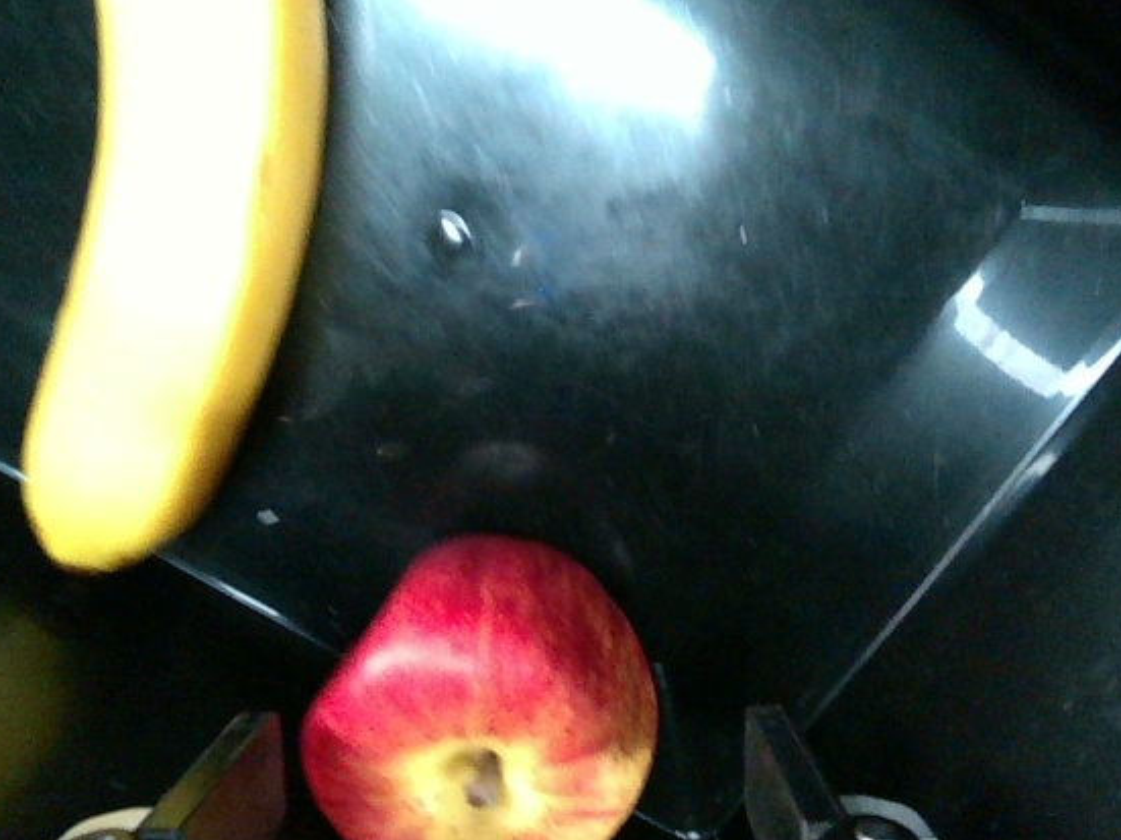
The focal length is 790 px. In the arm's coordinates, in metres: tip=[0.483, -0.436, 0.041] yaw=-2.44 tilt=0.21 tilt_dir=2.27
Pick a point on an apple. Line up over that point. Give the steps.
Apple: pixel (483, 745)
Where the gripper would land: (518, 727)
Error right in the image ~ -0.005 m
Error up in the image ~ 0.008 m, ignoring height (the point only appears below the landing spot because of the viewpoint)
Image right, in the arm's axes = (cos(yaw), sin(yaw)) = (cos(-2.44), sin(-2.44)) = (-0.764, -0.645)
Image up, in the arm's axes = (-sin(yaw), cos(yaw)) = (0.645, -0.764)
Move = error right * image right + error up * image up = -0.005 * (-0.764, -0.645) + 0.008 * (0.645, -0.764) = (0.009, -0.003) m
Target = tip + move = (0.483, -0.436) + (0.009, -0.003) = (0.492, -0.439) m
Length of the move = sqrt(0.009**2 + (-0.003)**2) = 0.009 m
Lined up to begin with (within 0.02 m)? 0.009 < 0.02, so yes
